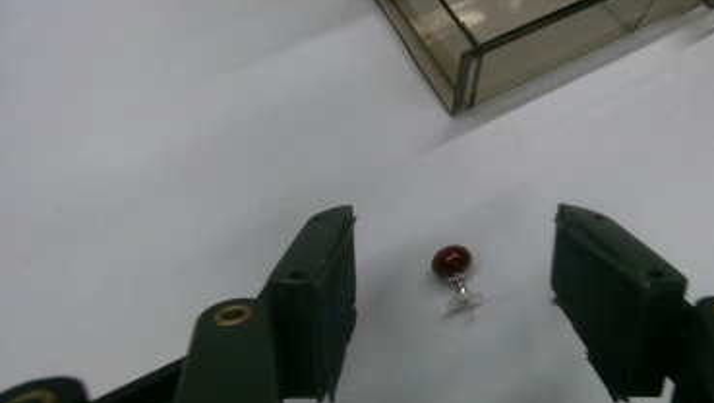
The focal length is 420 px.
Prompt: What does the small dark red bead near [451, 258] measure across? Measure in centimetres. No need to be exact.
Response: Best guess: 1 cm.

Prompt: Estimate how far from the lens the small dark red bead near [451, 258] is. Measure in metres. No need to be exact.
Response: About 0.12 m.

